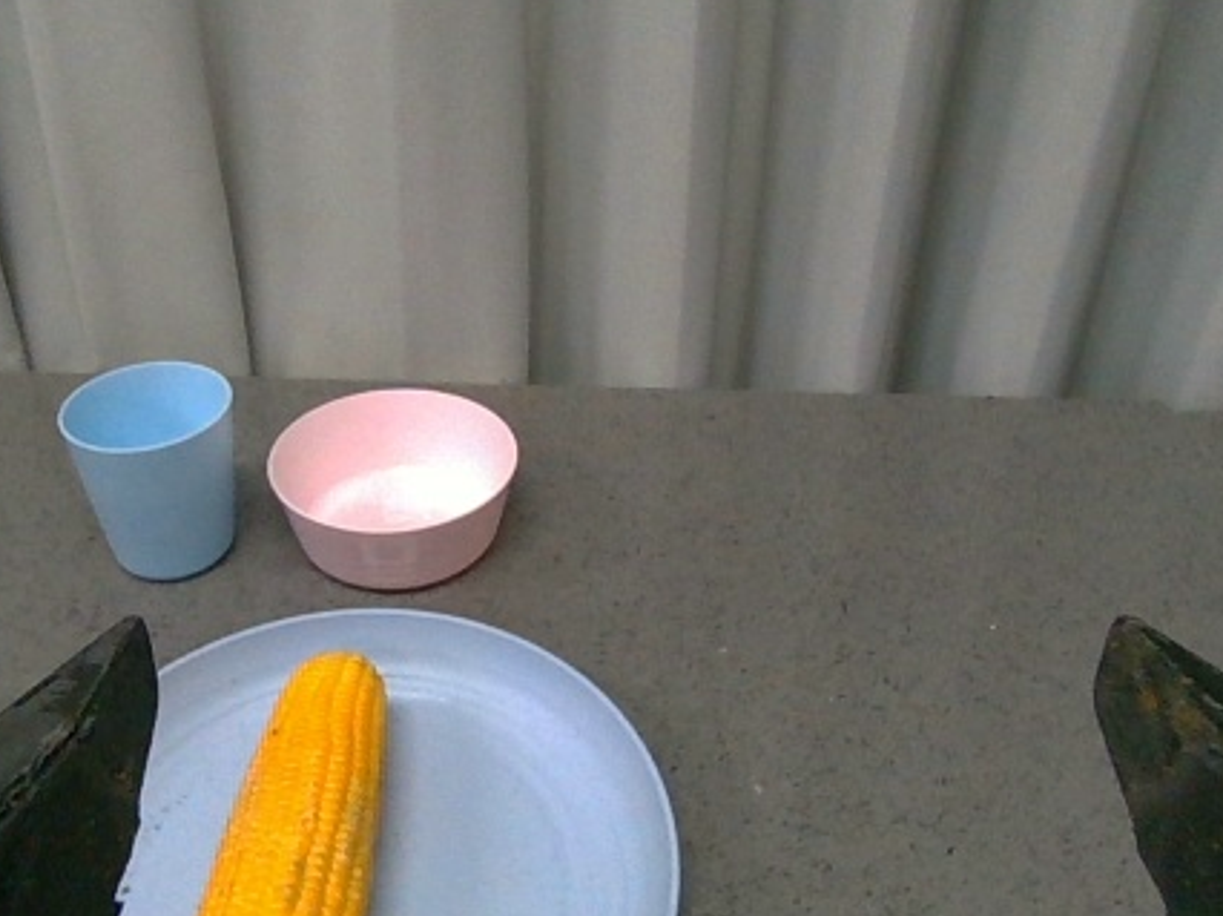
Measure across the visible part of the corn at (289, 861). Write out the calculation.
True span: about 4.8 cm
Endpoints: (220, 850), (370, 875)
Span in the image = sqrt((370 - 220)^2 + (875 - 850)^2) = 152 px
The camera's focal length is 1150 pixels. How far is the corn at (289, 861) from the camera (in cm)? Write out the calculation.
Depth = focal length * true span / span in the image = 1150 * 4.8 / 152 = 36.3 cm
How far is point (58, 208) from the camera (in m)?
0.640
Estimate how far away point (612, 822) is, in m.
0.403
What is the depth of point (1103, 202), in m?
0.643
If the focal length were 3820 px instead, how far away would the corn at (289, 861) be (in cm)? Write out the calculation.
Depth = focal length * true span / span in the image = 3820 * 4.8 / 152 = 120.6 cm
